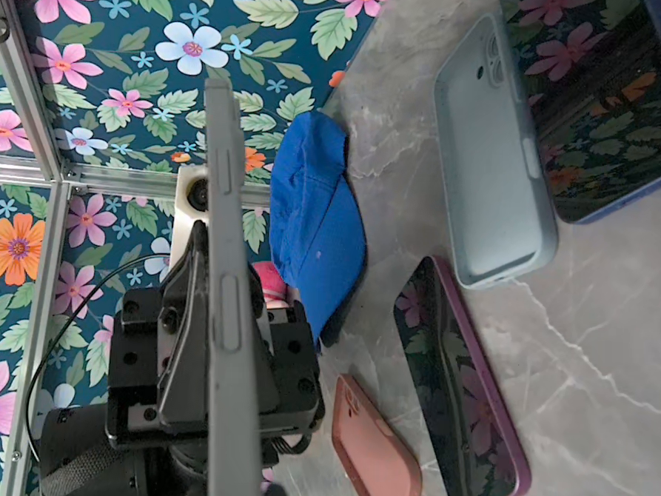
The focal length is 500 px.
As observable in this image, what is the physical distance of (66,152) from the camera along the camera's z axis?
0.779 meters

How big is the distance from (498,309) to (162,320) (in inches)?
7.90

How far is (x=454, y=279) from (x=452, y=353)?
0.157 feet

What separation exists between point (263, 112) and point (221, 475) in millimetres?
659

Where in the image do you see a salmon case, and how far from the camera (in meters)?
[376,463], 0.448 meters

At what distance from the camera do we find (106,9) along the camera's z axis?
1.637ft

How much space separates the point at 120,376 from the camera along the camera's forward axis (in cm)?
21.8

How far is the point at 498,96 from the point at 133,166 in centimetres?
67.9

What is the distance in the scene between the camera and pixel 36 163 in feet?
2.605

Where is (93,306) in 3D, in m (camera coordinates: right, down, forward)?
(-0.421, 0.098, 0.824)

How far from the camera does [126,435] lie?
214 mm

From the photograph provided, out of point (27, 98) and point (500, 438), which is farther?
point (27, 98)

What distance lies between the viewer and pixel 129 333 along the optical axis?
0.230 metres

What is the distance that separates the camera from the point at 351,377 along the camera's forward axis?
0.517 m

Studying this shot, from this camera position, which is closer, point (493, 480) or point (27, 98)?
point (493, 480)

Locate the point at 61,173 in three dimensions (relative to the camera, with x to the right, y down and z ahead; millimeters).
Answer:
(-484, -126, 816)

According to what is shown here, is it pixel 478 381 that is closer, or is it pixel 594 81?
pixel 594 81

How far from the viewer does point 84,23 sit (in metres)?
0.515
